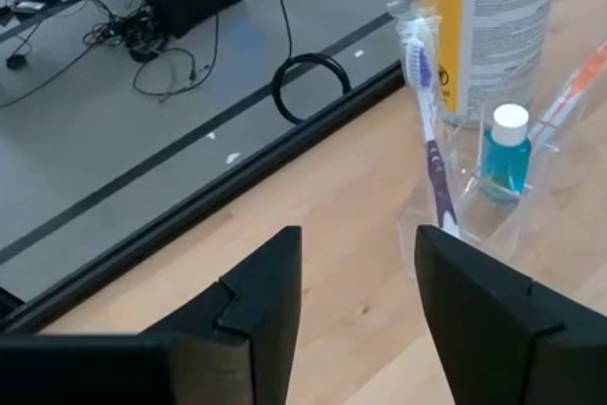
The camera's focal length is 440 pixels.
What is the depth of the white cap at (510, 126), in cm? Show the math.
Actual size: about 2.9 cm
Edge pixels: (510, 104), (510, 145)
Size in the image = 145 - 104 = 41 px
Depth = focal length * actual size / size in the image = 440 * 2.9 / 41 = 31.1 cm
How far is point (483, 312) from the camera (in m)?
0.071
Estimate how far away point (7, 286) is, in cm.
153.1
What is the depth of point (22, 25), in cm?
234.3
